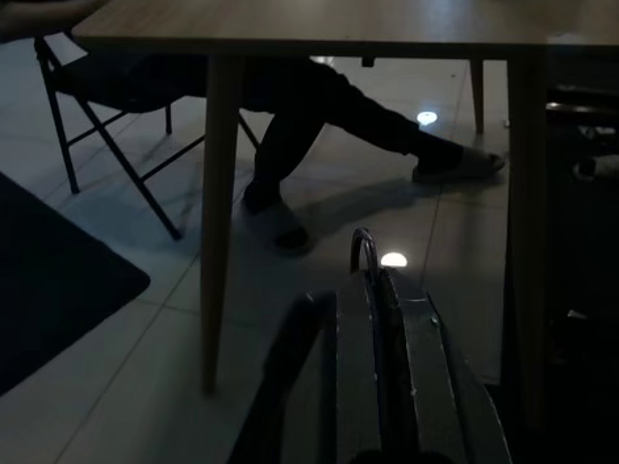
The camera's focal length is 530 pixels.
Operator: Ranking the spot at pixel x=486, y=454 and the spot at pixel x=79, y=454 by distance from the camera, which comes out farther?
Robot: spot at pixel x=79, y=454
Operator: Say the depth of the spot at pixel x=138, y=76. In inches, please. Number only.
Robot: 46.2
Operator: Please report the distance between the lens and the spot at pixel x=191, y=9. In inches, please. Number only.
Robot: 27.0
Operator: Which is at less depth: the spot at pixel x=171, y=216 or the spot at pixel x=318, y=20?
Robot: spot at pixel x=318, y=20
Operator: Determine whether the spot at pixel x=71, y=405 is positioned at a distance of less than 20 in from the camera. Reply YES or NO.
Robot: NO
Operator: From the spot at pixel x=318, y=20, how far is the spot at pixel x=191, y=9? In inches, please. Number only.
Robot: 7.1
